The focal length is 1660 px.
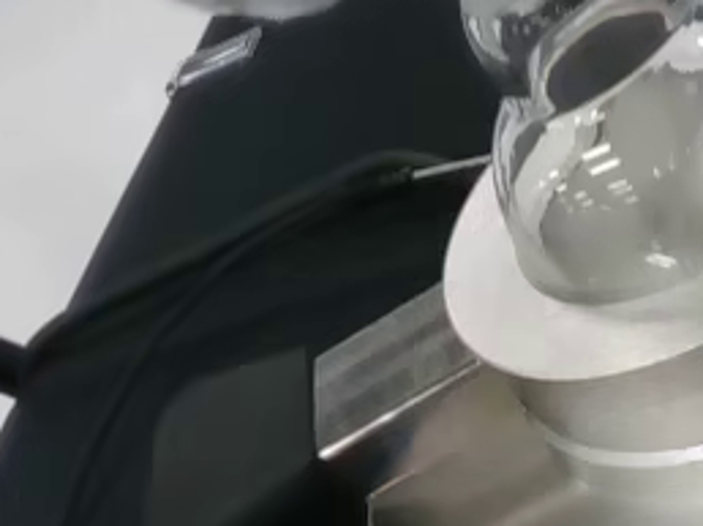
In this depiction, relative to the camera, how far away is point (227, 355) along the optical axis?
52.2 centimetres

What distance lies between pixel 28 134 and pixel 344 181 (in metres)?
2.358

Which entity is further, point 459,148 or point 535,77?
point 459,148

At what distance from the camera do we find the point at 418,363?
245mm

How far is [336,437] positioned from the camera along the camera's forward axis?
0.802 ft

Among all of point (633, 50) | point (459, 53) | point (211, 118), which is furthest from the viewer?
point (211, 118)

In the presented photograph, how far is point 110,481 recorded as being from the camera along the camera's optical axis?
511 mm

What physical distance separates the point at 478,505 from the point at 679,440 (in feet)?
0.144

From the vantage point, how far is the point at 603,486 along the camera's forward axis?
22.8 centimetres

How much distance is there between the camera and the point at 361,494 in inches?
9.73

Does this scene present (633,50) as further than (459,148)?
No

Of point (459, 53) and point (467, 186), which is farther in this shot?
point (459, 53)

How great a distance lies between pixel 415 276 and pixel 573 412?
0.887 feet

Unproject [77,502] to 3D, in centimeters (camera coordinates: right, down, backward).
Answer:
(-8.3, 7.3, -51.2)

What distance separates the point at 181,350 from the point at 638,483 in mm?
334

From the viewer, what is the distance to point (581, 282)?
22.0 centimetres

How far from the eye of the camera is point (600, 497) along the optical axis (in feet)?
0.755

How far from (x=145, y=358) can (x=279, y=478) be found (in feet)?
1.019

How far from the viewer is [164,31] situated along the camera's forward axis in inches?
110.97

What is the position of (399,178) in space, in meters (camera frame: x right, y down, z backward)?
(0.015, -0.027, -0.528)

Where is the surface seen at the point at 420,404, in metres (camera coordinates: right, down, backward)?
(0.010, 0.020, -0.239)

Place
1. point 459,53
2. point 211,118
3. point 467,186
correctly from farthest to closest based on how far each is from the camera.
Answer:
point 211,118 > point 459,53 > point 467,186

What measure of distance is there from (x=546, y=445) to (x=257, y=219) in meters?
0.338
